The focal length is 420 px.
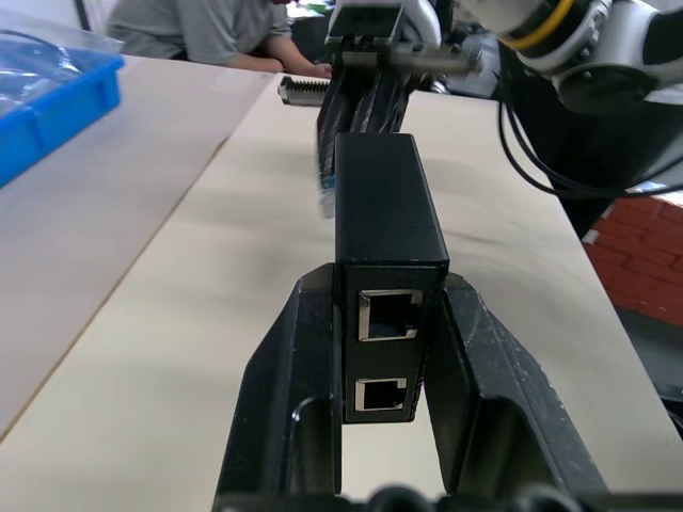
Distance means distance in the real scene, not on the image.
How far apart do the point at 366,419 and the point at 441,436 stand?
0.027 metres

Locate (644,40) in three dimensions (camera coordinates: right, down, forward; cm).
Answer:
(20.3, -14.8, 28.2)

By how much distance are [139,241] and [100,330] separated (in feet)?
0.310

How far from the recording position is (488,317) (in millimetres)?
73

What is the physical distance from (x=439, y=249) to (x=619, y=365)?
29.1 cm

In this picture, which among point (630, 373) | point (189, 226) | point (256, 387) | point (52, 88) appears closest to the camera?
point (256, 387)

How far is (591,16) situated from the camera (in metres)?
0.278

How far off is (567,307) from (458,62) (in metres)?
0.216

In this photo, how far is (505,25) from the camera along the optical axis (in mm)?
280

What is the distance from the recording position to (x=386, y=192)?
0.291ft

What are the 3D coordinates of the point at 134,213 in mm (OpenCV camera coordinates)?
(-190, -40, 380)

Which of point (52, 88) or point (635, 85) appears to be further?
point (52, 88)

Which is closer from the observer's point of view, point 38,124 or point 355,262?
point 355,262

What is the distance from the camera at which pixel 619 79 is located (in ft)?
0.967

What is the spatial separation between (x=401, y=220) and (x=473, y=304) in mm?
21

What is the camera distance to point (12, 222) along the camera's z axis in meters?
0.356

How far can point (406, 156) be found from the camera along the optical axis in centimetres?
10.1

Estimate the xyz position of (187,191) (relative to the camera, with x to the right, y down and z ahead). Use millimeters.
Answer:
(-154, -66, 414)

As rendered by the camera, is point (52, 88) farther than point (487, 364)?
Yes

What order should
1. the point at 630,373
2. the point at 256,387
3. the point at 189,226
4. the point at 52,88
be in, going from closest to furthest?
1. the point at 256,387
2. the point at 630,373
3. the point at 189,226
4. the point at 52,88

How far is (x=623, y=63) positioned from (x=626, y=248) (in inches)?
47.66

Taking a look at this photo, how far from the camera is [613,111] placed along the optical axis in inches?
12.82

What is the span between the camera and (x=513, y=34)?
0.937 feet
